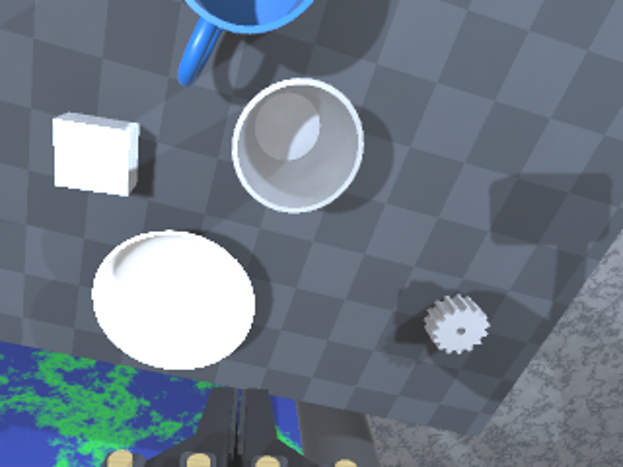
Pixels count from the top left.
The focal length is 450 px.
the spot at (x=388, y=106) further from lens than the gear seen at (x=456, y=323)
Write 1 for yes and 0 for no. 0
I want to know how far the cup seen at (x=296, y=144) is from the camera. (in cm) about 34.0 centimetres
What distance separates the bowl seen at (x=174, y=300) from the cup seen at (x=296, y=144)? (in cm) about 16.4 centimetres
How far is the gear seen at (x=456, y=323) to the block seen at (x=96, y=152)? (in cm) about 31.2 centimetres
What's the depth to the bowl seen at (x=174, y=300)? (in cm) about 37.4 centimetres
distance the spot at (x=189, y=339) and the spot at (x=532, y=211)
(in cm) about 29.8 centimetres
